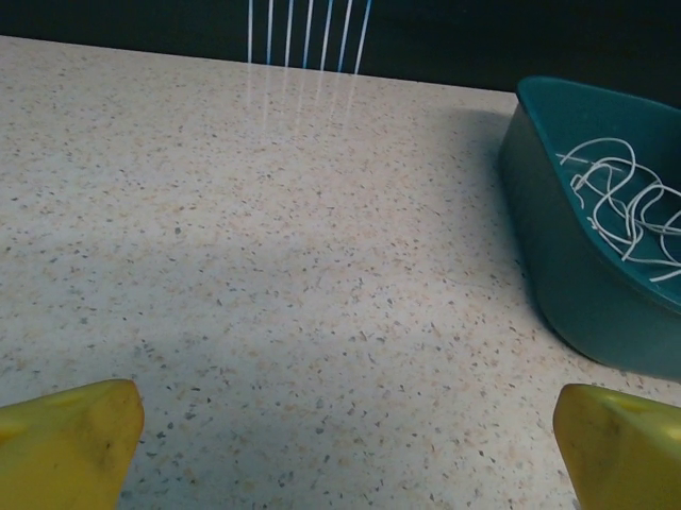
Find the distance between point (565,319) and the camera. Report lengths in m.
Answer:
0.213 m.
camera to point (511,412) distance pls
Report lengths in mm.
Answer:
191 mm.
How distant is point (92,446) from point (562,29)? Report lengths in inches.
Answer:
21.2 in.
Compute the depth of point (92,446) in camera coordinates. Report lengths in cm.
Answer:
7.7 cm.
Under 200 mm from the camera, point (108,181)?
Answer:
No.
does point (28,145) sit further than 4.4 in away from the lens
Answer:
Yes.
